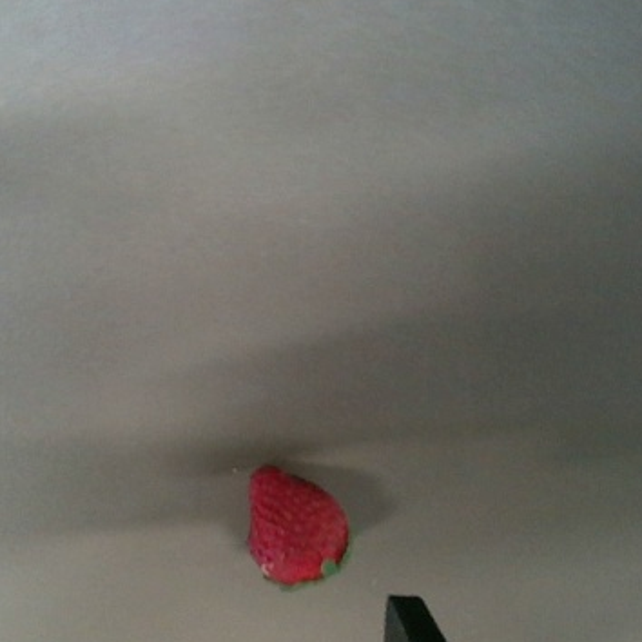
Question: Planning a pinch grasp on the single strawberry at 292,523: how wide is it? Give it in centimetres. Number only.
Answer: 3.0

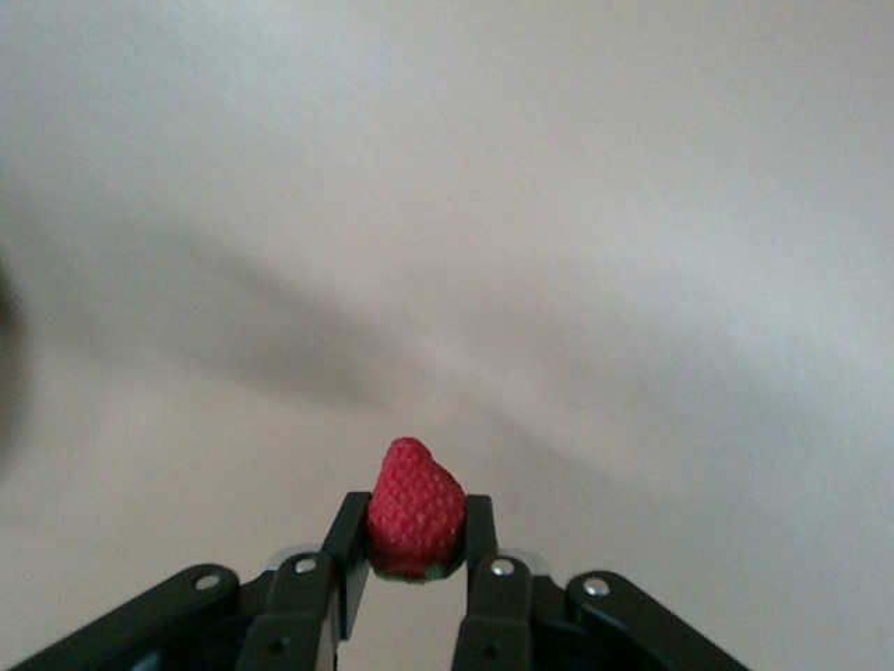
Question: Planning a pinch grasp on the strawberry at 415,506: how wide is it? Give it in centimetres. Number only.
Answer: 2.6

